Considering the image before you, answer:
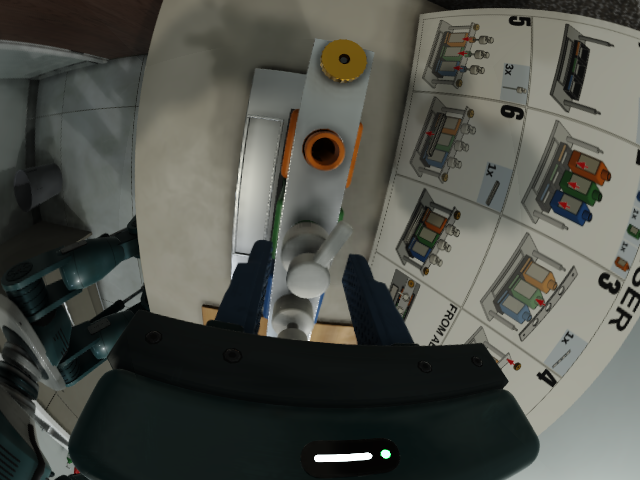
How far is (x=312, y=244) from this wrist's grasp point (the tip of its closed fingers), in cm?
1.1

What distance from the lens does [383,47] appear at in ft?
0.76

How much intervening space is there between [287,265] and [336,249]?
0.04 meters

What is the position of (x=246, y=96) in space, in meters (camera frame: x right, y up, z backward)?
(-0.082, 0.159, -0.246)

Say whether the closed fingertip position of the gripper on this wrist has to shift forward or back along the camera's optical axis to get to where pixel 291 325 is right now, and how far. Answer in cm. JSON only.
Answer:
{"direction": "forward", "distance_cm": 3.0}

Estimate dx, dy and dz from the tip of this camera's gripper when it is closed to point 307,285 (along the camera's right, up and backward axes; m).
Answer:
(0.000, -0.011, 0.018)

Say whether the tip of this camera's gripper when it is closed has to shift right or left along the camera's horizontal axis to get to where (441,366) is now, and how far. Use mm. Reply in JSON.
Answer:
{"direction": "right", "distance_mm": 41}

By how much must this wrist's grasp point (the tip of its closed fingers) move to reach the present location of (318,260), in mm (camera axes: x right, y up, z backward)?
(6, 3, 22)

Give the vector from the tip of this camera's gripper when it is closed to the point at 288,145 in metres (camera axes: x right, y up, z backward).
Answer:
(-0.014, 0.076, -0.010)

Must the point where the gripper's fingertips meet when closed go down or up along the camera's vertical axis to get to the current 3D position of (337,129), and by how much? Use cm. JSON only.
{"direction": "up", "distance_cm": 8.4}

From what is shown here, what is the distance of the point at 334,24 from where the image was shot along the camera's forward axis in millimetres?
216

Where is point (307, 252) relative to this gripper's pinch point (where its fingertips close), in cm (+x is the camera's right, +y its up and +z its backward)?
(-0.1, 0.6, -0.2)

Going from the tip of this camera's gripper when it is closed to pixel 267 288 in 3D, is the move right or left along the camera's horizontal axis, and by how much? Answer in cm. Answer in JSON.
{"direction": "left", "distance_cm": 3.7}

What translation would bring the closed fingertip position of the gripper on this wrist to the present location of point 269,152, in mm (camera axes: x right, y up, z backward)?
(-48, 109, -113)

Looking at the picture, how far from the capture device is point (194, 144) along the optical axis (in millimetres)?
262

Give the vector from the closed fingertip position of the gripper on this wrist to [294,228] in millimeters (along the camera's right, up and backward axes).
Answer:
(-10, 20, -11)

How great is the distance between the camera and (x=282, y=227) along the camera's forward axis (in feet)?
0.59

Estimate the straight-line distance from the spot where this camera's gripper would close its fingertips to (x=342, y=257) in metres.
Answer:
0.19

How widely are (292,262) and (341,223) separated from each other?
0.03 m

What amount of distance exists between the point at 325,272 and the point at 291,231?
4.3 cm
